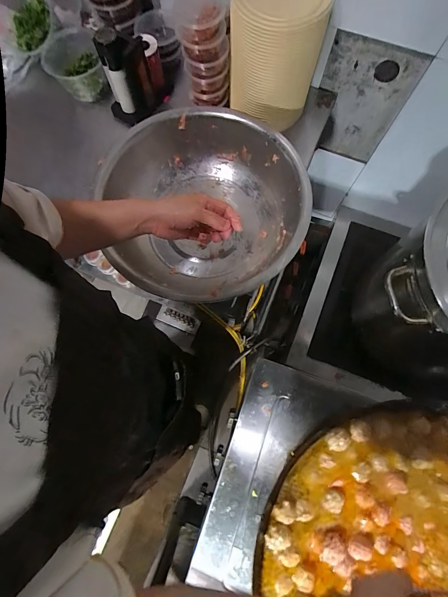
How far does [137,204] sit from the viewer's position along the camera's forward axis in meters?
0.41

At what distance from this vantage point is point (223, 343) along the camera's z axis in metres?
1.27

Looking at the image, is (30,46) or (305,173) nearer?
(305,173)

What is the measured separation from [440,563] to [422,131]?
2.770ft

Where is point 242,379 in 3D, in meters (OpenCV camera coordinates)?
(0.060, 0.263, 1.000)

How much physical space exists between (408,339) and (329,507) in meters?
0.54

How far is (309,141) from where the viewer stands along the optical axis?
31.26 inches

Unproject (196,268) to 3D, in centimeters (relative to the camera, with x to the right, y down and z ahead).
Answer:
(-5.4, -6.0, 61.5)

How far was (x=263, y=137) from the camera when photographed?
0.58 meters

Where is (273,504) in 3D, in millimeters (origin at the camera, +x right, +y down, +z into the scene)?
(74, 307, 460)

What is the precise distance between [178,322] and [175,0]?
991mm

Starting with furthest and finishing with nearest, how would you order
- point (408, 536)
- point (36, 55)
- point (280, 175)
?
point (36, 55) → point (280, 175) → point (408, 536)

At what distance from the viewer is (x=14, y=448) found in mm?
204

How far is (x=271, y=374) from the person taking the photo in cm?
65.8

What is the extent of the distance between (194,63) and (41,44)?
15.42 inches

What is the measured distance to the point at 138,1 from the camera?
2.350ft

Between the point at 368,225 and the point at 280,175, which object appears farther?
the point at 368,225

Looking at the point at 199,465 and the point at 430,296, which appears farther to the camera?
the point at 199,465

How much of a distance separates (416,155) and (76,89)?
0.84 meters

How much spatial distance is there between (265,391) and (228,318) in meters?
0.51

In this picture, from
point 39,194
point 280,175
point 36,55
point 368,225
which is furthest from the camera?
point 368,225

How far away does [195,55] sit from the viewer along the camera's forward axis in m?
0.57

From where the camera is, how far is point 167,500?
46.30 inches
